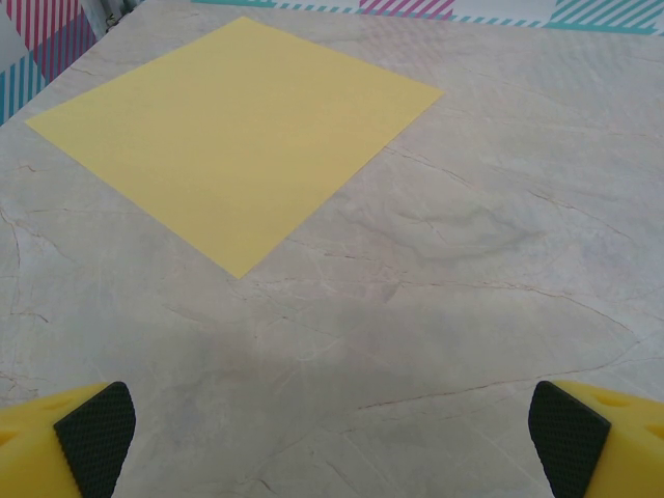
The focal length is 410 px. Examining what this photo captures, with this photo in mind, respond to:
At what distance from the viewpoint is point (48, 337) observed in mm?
168

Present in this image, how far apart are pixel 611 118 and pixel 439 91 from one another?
11.0 centimetres

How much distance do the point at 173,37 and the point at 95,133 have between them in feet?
0.431

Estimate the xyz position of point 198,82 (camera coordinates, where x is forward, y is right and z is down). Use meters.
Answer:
(0.289, -0.091, -0.120)

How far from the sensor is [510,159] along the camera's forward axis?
0.235 metres

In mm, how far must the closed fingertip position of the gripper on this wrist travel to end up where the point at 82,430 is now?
50

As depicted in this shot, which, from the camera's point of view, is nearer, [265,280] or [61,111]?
[265,280]

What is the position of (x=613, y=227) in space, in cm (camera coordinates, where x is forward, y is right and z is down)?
(20.2, 14.4, -1.1)

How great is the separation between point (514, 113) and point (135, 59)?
0.281 meters

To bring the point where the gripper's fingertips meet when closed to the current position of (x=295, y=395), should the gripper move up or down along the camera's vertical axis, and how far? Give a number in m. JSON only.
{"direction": "down", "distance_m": 0.019}

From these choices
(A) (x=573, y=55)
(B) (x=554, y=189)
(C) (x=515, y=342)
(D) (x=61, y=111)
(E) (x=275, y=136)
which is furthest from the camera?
(A) (x=573, y=55)

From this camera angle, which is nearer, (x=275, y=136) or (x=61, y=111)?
(x=275, y=136)

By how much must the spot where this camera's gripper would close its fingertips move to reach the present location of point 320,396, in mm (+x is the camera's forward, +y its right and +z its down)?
(59, -3, 20)

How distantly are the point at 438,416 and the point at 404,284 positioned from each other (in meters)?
0.057

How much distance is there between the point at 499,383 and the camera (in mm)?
155

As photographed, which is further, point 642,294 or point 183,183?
point 183,183

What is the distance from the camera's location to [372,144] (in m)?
0.243

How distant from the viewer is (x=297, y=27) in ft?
1.129

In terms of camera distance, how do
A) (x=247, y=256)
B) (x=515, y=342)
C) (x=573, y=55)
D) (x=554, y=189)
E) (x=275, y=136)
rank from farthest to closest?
(x=573, y=55) → (x=275, y=136) → (x=554, y=189) → (x=247, y=256) → (x=515, y=342)

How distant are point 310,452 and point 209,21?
357mm

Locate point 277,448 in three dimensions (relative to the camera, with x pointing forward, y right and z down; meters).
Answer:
(0.141, -0.017, 0.069)

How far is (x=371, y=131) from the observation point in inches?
9.89

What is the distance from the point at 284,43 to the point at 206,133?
0.127 m

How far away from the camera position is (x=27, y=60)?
0.350m

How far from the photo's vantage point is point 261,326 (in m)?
0.170

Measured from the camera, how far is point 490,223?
0.205m

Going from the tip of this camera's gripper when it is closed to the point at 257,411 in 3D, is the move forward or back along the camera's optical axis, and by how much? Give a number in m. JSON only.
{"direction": "forward", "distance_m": 0.056}
